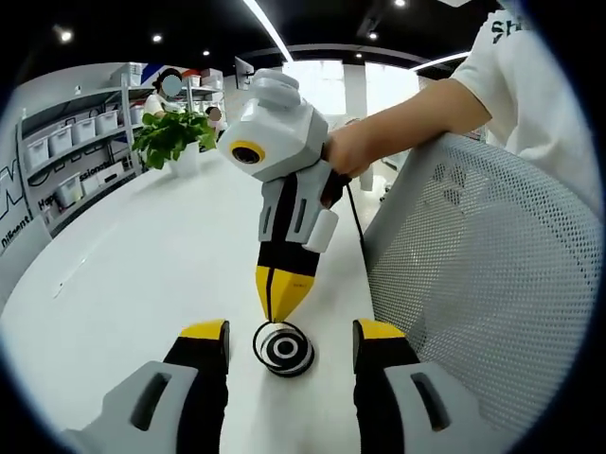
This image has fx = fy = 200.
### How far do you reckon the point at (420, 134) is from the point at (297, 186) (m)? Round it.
0.16 m

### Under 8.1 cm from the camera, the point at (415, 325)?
nope

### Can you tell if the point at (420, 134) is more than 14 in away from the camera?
nope

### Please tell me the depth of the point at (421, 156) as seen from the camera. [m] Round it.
0.21 m

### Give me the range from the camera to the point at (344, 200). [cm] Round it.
40 cm

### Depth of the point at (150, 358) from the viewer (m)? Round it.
0.13 m

